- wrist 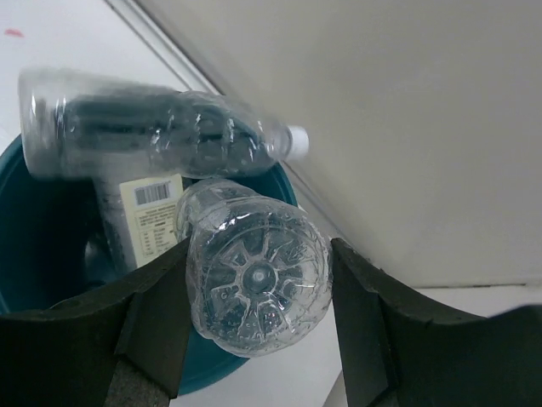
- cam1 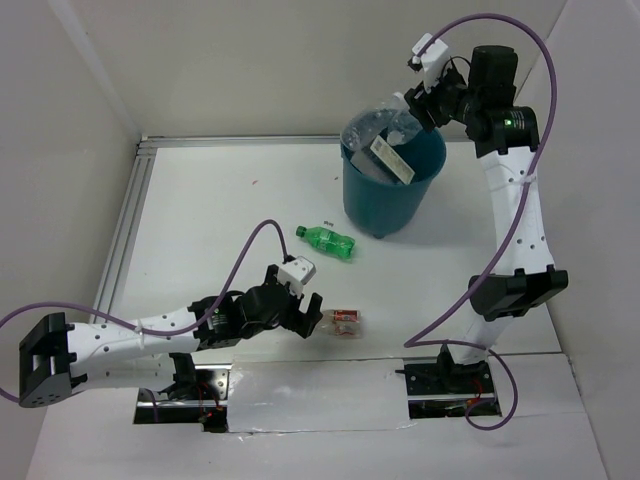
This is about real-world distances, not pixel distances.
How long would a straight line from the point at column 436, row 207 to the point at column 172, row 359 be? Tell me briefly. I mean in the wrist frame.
Roughly 49.4 cm in a straight line.
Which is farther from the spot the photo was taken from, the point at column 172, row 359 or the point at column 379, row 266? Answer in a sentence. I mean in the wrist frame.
The point at column 379, row 266 is farther.
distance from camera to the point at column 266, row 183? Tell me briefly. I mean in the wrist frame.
Estimated at 34.4 cm.
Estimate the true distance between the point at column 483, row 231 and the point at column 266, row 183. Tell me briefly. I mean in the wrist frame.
35.1 cm or so.
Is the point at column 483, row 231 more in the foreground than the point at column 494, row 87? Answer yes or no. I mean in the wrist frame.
no
